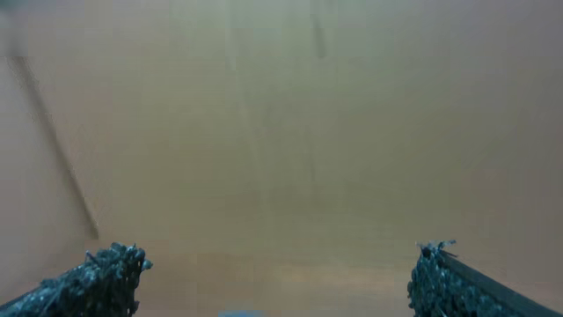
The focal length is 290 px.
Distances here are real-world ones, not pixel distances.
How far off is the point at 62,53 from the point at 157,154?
36.2cm

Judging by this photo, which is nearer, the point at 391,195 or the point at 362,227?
the point at 391,195

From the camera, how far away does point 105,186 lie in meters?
0.88

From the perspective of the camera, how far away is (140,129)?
2.474 ft

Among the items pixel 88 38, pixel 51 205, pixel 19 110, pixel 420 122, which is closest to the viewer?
pixel 420 122

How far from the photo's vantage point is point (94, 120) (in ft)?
2.62

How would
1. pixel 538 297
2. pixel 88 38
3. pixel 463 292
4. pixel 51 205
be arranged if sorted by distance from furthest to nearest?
1. pixel 51 205
2. pixel 88 38
3. pixel 538 297
4. pixel 463 292

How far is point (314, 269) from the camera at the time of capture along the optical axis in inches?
28.51

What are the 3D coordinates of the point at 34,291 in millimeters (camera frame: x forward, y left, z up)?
(61, 53, -29)

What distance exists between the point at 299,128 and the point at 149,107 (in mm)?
389

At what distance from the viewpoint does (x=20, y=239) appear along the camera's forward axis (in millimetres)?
825

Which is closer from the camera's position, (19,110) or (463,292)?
(463,292)

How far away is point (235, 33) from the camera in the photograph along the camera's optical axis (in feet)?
1.88

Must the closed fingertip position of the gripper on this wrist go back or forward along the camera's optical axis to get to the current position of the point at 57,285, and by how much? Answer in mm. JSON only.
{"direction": "back", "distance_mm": 31}

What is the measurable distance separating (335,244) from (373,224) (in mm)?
108

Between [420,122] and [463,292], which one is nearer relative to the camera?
[463,292]

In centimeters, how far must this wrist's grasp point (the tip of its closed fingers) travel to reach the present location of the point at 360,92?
49.1

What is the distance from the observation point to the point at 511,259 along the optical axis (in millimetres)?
545

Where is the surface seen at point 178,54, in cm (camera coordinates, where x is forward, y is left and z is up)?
(63.3, 22.5, 22.9)

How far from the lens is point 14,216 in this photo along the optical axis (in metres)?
0.81

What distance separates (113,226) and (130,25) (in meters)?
0.65

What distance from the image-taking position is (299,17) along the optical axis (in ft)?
1.71

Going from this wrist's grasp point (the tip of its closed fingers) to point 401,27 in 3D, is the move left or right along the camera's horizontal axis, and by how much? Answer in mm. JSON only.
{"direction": "right", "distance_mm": 205}

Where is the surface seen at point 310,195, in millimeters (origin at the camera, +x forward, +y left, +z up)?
(653, -71, -86)

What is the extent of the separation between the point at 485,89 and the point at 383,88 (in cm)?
15.9

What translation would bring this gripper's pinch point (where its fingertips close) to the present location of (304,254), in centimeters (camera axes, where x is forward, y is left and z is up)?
(62.2, -6.5, -20.8)

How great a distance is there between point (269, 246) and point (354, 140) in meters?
0.37
